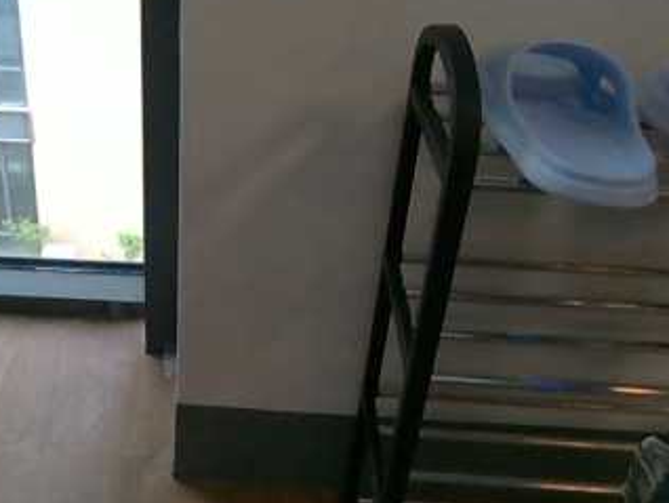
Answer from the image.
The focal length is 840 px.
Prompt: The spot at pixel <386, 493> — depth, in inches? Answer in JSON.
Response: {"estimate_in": 24.3}

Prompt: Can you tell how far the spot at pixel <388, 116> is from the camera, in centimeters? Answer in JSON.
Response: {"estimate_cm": 67.0}

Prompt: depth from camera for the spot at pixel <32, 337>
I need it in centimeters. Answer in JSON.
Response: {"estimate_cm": 110.0}

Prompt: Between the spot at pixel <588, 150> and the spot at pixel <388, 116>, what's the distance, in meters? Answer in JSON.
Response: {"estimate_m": 0.191}

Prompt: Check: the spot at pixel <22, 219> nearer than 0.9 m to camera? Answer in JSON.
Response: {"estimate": false}

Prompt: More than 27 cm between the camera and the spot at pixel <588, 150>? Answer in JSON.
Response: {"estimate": true}

